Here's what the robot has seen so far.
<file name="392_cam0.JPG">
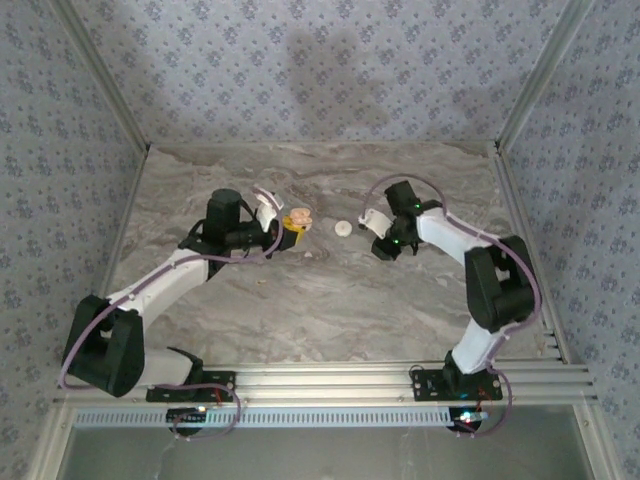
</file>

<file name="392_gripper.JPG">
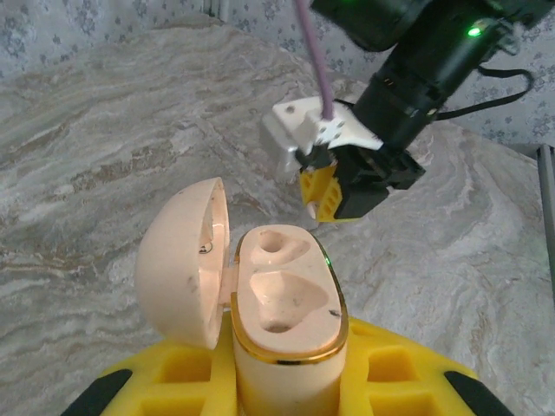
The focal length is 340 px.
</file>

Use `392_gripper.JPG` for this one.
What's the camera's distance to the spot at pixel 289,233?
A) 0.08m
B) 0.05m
A) 0.08m
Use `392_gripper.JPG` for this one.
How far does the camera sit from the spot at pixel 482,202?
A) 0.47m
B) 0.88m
A) 0.47m
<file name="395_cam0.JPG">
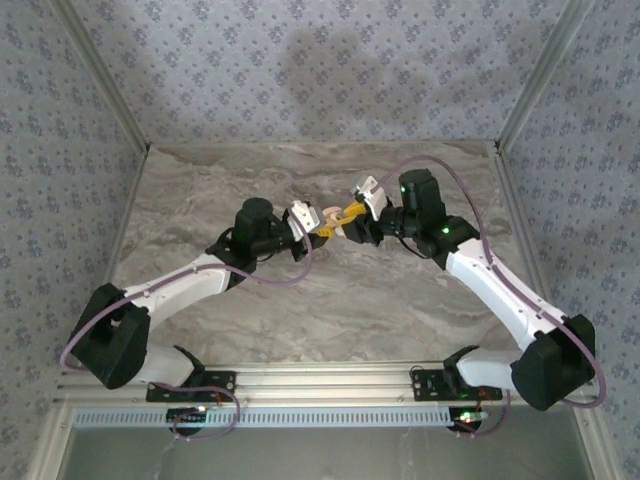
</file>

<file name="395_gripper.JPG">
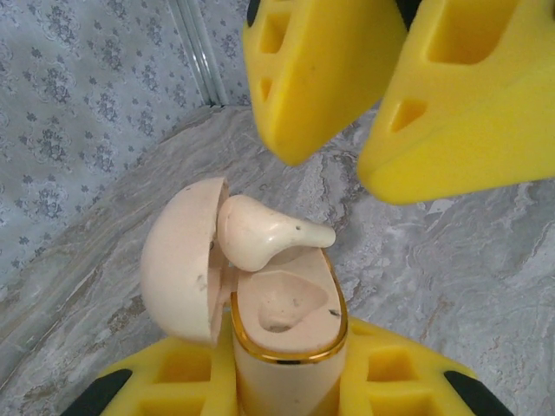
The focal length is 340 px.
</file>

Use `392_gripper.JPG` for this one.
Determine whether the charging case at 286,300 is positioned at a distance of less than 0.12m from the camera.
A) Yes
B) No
A) Yes
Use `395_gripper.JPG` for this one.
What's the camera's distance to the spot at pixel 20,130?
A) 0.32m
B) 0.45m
B) 0.45m
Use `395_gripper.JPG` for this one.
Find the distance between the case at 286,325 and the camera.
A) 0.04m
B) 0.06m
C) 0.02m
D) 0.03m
B) 0.06m
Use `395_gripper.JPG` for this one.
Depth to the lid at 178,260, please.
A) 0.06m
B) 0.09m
A) 0.06m
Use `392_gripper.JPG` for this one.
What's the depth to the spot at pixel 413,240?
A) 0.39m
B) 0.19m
A) 0.39m
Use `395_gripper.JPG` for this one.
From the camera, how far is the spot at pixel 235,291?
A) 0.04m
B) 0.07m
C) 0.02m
B) 0.07m
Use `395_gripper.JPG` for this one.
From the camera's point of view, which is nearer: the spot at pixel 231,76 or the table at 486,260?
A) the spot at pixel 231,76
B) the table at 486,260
B) the table at 486,260
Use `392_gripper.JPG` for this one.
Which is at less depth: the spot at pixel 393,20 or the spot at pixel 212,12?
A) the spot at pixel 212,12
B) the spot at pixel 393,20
B) the spot at pixel 393,20
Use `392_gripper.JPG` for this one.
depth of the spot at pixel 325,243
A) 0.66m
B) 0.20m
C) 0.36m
C) 0.36m
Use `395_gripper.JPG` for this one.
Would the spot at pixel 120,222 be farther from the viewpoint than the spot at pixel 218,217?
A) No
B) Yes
B) Yes
